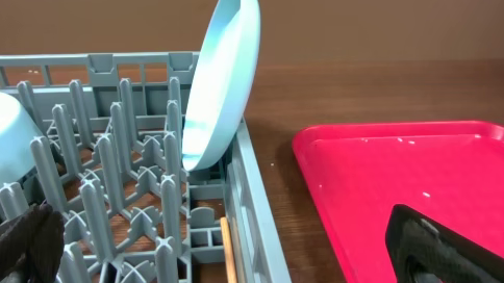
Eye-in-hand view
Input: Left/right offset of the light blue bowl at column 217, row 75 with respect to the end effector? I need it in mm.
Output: left 10mm
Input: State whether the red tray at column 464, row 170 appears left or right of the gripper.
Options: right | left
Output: right
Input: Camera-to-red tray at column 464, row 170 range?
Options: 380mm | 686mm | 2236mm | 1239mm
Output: 380mm
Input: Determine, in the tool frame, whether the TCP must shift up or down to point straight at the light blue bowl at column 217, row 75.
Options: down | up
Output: down
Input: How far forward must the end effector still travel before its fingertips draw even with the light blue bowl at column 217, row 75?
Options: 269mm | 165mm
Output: 269mm
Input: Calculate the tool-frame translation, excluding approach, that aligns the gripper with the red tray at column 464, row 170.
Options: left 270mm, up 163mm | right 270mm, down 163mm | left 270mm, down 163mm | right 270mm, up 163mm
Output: right 270mm, down 163mm
